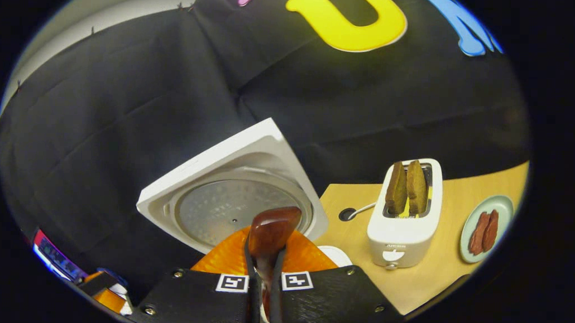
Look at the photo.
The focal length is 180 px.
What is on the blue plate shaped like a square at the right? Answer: The plate is actually round, and it holds reddish-brown sausage-like pieces.
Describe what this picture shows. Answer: A gripper holds a shiny dark brown object in front of an open white lidded appliance, with a toaster holding bread and a plate of food on a wooden table and a black cloth behind.
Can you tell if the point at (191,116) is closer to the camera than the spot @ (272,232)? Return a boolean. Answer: False
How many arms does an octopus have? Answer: An octopus has eight arms.
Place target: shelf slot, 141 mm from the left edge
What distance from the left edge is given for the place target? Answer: 141 mm
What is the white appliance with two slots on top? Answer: A toaster
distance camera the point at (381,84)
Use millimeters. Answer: Roughly 403 millimetres.
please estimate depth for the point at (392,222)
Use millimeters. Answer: Roughly 229 millimetres.
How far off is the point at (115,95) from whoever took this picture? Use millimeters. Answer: Roughly 483 millimetres.
